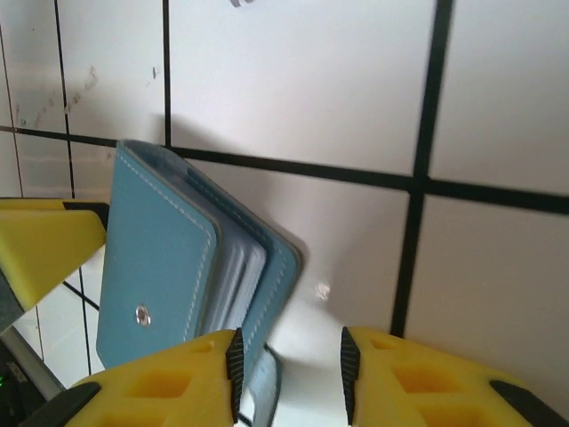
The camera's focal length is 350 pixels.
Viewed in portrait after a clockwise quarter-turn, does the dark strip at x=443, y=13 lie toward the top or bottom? bottom
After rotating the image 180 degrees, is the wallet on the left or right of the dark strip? right
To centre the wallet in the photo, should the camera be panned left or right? left
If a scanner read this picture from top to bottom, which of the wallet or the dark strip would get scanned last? the wallet
